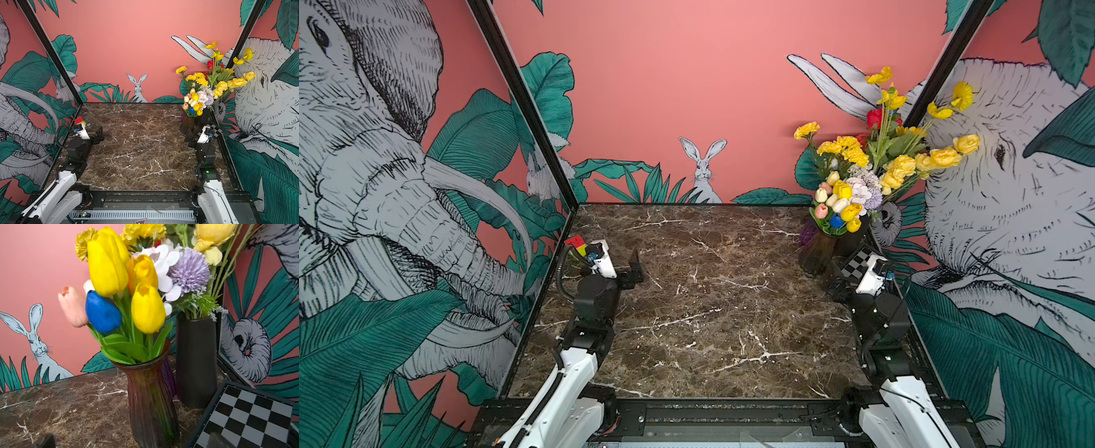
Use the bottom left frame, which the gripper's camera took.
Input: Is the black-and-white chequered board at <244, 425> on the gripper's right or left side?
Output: The answer is right.
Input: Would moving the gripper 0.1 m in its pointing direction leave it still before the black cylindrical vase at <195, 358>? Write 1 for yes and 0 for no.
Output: 1
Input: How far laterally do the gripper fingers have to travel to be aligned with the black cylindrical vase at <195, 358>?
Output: Maybe 0.135 m right.
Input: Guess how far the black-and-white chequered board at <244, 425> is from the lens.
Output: Maybe 0.285 m.
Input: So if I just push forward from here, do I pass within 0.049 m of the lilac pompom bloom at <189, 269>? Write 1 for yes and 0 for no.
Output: 0
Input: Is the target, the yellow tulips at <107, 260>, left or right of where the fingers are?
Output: Left.
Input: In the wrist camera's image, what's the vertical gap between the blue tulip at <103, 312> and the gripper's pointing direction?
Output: That's 0.051 m up, gripper frame.
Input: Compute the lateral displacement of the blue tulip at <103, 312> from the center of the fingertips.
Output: Estimate: 0.030 m left.
